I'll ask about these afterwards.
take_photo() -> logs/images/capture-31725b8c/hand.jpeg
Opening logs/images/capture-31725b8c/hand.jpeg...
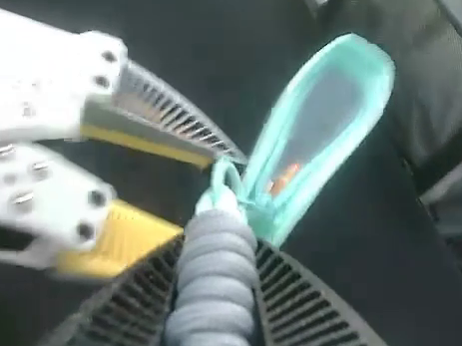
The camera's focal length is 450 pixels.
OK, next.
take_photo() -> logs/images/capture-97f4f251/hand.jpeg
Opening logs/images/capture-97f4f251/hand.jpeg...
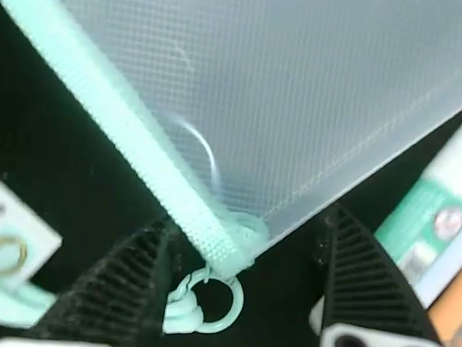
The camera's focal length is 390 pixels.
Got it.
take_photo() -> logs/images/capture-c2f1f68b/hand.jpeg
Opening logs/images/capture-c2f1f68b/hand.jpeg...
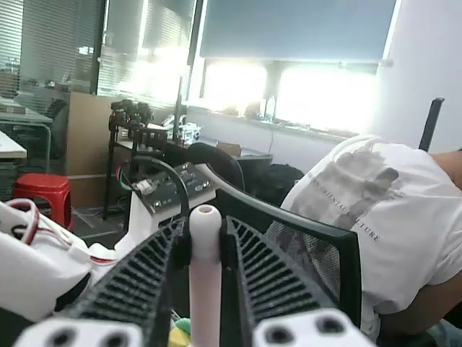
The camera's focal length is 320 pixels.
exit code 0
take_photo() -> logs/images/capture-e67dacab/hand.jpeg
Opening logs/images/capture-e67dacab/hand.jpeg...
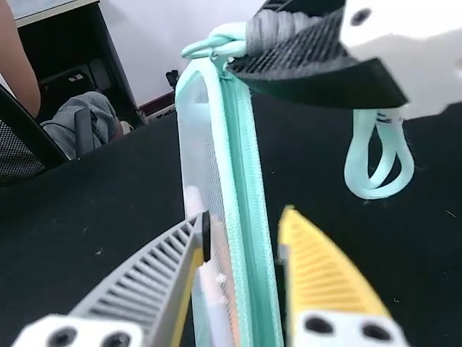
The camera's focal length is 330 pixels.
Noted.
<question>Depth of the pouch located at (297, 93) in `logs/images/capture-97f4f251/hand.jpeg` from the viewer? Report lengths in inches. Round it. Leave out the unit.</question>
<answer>5</answer>
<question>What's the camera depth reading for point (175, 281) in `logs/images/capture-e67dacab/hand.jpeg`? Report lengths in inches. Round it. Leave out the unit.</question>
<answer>4</answer>
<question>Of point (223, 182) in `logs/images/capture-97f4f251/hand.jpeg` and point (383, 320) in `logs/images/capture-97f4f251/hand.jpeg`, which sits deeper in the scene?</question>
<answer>point (223, 182) in `logs/images/capture-97f4f251/hand.jpeg`</answer>
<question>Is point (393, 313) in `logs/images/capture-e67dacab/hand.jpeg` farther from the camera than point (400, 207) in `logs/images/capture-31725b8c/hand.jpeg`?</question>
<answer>No.</answer>
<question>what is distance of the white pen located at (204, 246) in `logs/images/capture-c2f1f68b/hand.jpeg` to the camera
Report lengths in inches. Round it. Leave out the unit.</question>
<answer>5</answer>
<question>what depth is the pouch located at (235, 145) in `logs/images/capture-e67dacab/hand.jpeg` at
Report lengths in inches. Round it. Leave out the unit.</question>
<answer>6</answer>
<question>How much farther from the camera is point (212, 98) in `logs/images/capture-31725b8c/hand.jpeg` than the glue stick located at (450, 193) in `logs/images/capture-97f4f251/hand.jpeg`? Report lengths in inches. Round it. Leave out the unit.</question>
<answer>13</answer>
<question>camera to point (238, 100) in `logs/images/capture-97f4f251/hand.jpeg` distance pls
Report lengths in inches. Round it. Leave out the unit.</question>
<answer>6</answer>
